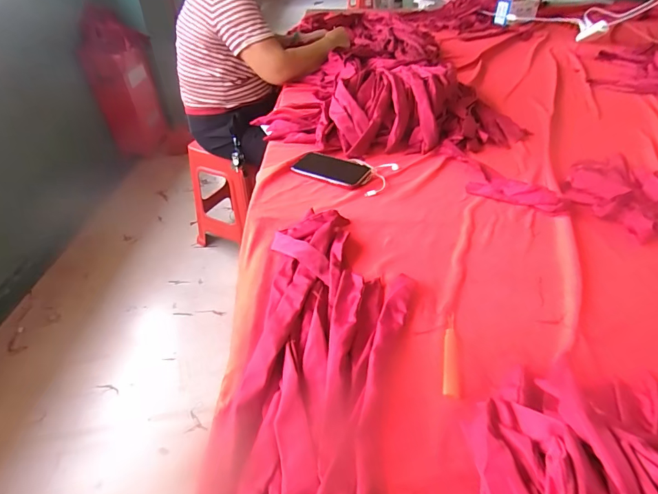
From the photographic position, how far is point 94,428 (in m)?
1.189

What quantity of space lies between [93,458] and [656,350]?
4.531 feet

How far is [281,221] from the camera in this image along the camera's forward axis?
652 millimetres

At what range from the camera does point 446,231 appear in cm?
64.0

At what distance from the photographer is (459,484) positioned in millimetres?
339

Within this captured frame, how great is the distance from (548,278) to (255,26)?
1178 mm

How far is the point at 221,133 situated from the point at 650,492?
1.476 m

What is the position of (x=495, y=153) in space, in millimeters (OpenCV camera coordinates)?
(386, -216, 896)

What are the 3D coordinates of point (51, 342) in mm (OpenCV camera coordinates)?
(-1095, 377, 1497)

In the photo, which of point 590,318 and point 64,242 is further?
point 64,242

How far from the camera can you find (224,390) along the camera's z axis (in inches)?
16.47

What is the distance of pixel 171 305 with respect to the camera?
1638mm

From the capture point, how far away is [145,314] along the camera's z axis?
1595 millimetres

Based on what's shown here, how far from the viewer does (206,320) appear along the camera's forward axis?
1.558 m

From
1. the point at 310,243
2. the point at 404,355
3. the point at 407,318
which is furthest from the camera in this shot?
the point at 310,243

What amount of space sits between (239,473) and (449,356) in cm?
25.7

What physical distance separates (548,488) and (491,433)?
54 mm

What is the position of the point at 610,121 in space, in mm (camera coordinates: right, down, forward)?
(762, -340, 1052)

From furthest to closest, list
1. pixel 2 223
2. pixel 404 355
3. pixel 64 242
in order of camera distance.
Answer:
pixel 64 242, pixel 2 223, pixel 404 355

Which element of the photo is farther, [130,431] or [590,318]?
[130,431]

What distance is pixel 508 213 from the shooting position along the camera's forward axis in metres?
0.685

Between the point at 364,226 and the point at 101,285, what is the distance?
1584 mm

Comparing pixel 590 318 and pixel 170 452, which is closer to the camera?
pixel 590 318
